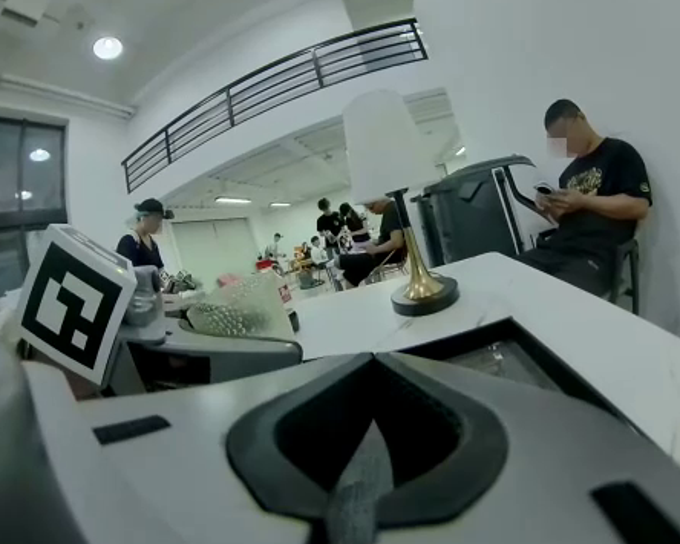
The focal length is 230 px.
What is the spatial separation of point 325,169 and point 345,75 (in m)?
2.48

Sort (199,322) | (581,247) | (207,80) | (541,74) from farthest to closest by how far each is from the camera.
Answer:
1. (207,80)
2. (541,74)
3. (581,247)
4. (199,322)

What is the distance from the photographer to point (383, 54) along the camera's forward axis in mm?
2383

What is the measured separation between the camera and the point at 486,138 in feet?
5.50

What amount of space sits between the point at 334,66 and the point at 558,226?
11.268ft

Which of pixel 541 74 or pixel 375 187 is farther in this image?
pixel 541 74

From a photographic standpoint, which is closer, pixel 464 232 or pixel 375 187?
pixel 375 187

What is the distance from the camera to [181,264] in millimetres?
5379

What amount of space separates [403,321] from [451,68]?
2.85 meters

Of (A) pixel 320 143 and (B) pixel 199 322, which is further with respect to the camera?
(A) pixel 320 143

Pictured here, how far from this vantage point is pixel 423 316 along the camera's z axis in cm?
36.8

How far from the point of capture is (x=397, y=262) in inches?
75.92

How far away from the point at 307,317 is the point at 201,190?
506.2cm

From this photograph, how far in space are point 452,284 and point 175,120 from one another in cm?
520.1

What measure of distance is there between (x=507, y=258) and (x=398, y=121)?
1.335ft

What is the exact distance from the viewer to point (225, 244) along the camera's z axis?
7161 millimetres

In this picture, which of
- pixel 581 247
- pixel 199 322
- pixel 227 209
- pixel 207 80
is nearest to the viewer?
pixel 199 322

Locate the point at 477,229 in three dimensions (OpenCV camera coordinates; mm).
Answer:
(760, -229, 1136)

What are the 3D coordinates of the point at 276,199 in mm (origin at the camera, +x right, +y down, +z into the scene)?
(-1760, -1923, 6081)

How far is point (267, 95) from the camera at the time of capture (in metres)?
2.90

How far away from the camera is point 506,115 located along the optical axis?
1227 millimetres

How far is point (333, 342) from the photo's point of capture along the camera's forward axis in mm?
386

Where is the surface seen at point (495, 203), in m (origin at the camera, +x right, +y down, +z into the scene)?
(0.845, -0.365, 1.057)
